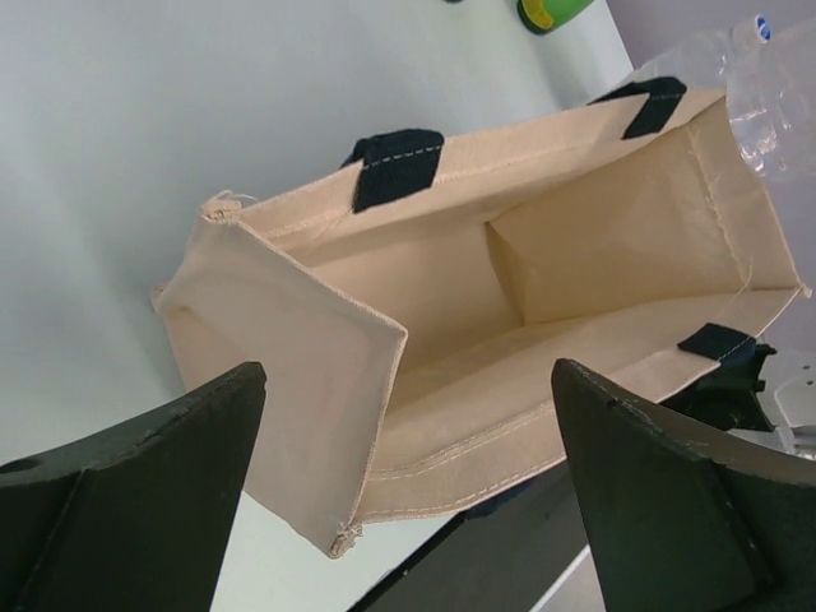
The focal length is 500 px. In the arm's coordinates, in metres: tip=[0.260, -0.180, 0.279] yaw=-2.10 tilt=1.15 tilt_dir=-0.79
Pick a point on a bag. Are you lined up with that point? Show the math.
Bag: at (409, 293)
Where the gripper would land, going straight down: (371, 374)
Gap right in the picture ≈ 0.151 m
Gap up in the picture ≈ 0.093 m
Picture right, in the arm's axes = (cos(yaw), sin(yaw)) = (cos(-2.10), sin(-2.10)) = (-0.505, -0.863)
Picture up, in the arm's axes = (-sin(yaw), cos(yaw)) = (0.863, -0.505)
Move = gap right · picture right + gap up · picture up = 0.151 · (-0.505, -0.863) + 0.093 · (0.863, -0.505) = (0.004, -0.177) m
Target = tip + move = (0.260, -0.180) + (0.004, -0.177) = (0.264, -0.357) m
Distance to move = √(0.004² + (-0.177)²) = 0.177 m
Lined up (within 0.02 m)? 0.177 ≥ 0.02, so no
